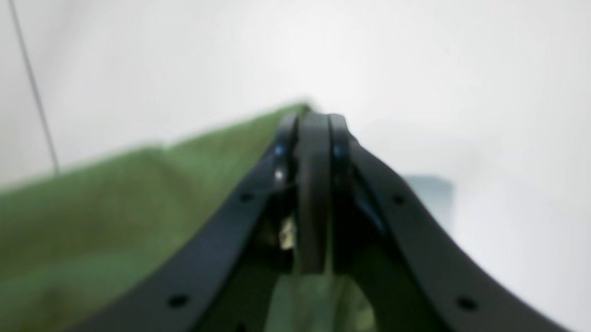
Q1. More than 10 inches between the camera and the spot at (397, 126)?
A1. No

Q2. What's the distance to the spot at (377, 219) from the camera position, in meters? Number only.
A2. 0.078

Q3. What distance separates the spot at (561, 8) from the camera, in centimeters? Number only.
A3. 12.0

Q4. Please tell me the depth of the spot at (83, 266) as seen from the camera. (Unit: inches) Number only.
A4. 5.7

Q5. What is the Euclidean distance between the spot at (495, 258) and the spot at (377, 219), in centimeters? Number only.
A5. 7.8

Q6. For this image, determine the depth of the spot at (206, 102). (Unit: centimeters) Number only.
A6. 13.7

